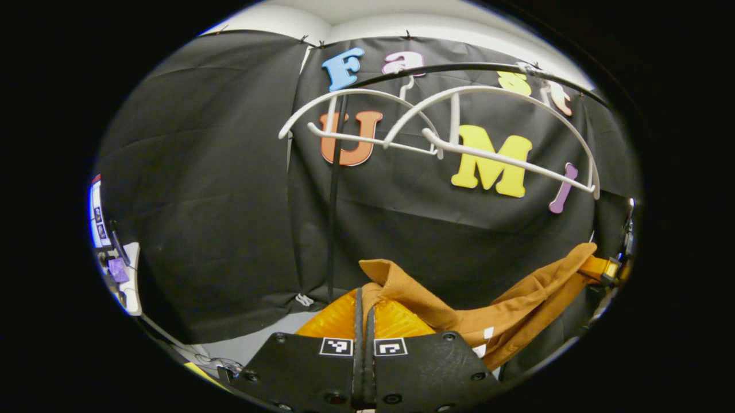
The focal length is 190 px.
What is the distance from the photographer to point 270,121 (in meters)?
0.669

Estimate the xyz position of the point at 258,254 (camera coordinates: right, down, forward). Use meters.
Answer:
(-0.557, 0.255, 0.796)

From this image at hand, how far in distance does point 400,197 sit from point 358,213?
20.5 cm

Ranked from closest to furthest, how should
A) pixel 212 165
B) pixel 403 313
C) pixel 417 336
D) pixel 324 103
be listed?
1. pixel 417 336
2. pixel 403 313
3. pixel 212 165
4. pixel 324 103

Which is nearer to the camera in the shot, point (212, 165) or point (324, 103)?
point (212, 165)

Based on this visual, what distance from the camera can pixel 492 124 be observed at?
527 millimetres

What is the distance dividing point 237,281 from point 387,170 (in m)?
0.965

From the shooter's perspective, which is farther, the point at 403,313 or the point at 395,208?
the point at 395,208

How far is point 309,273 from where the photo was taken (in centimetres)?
105.6

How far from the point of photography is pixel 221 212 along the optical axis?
611mm

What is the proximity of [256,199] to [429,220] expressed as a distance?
2.524 feet

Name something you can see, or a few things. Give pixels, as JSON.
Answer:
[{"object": "dark rail", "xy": [459, 67]}, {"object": "brown garment", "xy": [459, 312]}]

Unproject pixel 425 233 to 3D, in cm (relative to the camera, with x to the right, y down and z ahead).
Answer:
(23.9, 10.5, 71.6)

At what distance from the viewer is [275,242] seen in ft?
2.863

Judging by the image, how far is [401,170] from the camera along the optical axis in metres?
0.696

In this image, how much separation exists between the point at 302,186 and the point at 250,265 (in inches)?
21.60

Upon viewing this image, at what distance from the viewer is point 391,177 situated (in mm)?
715

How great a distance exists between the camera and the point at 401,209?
0.727 meters
